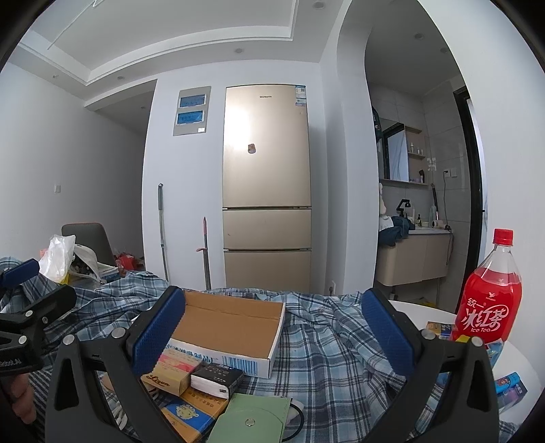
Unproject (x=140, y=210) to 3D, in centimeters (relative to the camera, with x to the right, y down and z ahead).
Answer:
(-239.8, -31.8, 327.0)

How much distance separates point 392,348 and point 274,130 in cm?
128.6

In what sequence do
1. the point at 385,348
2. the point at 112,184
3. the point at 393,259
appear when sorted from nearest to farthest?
1. the point at 385,348
2. the point at 393,259
3. the point at 112,184

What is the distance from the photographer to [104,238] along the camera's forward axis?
0.926 m

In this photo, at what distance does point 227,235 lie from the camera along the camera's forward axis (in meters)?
1.239

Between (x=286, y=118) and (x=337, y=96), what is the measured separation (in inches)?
20.85

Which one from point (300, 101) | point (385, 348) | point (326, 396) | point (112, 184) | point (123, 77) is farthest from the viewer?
point (112, 184)

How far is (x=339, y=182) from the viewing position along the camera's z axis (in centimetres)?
145.3

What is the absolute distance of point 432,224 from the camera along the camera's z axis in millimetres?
1532

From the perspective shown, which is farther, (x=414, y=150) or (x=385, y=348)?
(x=414, y=150)

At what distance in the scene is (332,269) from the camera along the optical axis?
62.89 inches

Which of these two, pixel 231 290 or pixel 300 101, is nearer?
pixel 231 290

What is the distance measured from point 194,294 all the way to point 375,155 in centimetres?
139.0

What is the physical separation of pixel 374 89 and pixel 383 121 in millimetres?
390

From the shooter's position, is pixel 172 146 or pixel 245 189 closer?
pixel 245 189

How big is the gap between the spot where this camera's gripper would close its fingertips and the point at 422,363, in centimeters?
9.8

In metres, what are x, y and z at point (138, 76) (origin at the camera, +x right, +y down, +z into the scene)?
(-1.496, -1.694, 1.521)

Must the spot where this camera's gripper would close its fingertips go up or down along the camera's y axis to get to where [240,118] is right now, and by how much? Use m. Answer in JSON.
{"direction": "up", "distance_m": 0.719}

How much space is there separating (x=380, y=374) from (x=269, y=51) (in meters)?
2.272

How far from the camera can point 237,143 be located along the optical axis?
3.896ft

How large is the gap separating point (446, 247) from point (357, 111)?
1.312 m

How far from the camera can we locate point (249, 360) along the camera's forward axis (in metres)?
0.235

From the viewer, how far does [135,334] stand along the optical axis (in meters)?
0.062

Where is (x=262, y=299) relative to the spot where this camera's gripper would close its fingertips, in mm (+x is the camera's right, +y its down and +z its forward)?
(-24, 134, 348)

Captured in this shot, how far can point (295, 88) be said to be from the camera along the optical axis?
1155 millimetres

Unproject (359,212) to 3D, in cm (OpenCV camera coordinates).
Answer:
(58.2, -9.8, 130.9)

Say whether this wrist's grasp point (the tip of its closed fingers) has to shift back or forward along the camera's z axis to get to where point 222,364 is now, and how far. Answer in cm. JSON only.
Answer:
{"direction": "forward", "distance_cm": 10.8}
